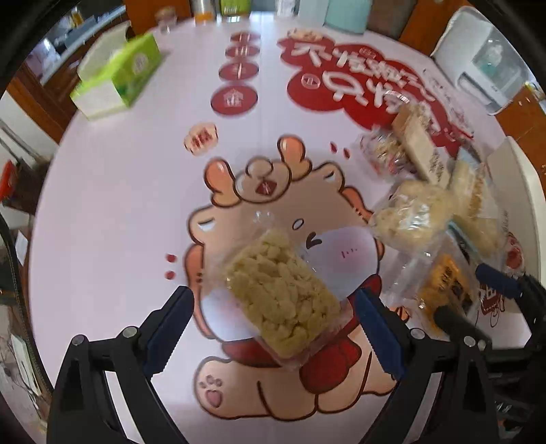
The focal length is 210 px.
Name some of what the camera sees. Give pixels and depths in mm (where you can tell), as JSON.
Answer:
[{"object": "large cartoon dragon", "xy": [273, 218], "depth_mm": 167}, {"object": "desk", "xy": [102, 211], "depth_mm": 159}, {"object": "green tissue box", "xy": [119, 75]}]

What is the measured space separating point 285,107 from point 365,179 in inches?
4.46

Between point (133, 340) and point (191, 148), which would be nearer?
point (133, 340)

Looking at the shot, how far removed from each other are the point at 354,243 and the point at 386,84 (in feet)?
0.881

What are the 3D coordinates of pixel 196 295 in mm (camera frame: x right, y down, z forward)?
(-58, 49, 149)

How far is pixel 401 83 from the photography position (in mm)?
237

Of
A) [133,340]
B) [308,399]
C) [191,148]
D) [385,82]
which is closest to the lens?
[133,340]

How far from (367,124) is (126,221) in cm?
27.2

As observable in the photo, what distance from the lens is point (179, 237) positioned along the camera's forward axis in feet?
0.521

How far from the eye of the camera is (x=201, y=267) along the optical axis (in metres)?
0.155

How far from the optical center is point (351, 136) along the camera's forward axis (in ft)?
0.634

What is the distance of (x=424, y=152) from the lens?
15.8 cm

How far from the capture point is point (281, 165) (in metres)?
0.179

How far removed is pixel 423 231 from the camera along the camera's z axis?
13.2 centimetres

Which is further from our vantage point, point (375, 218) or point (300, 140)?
point (300, 140)

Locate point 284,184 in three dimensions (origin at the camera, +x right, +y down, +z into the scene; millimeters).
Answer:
(11, -40, 175)

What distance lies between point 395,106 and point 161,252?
13.06 inches

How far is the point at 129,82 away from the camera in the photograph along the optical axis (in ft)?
0.557
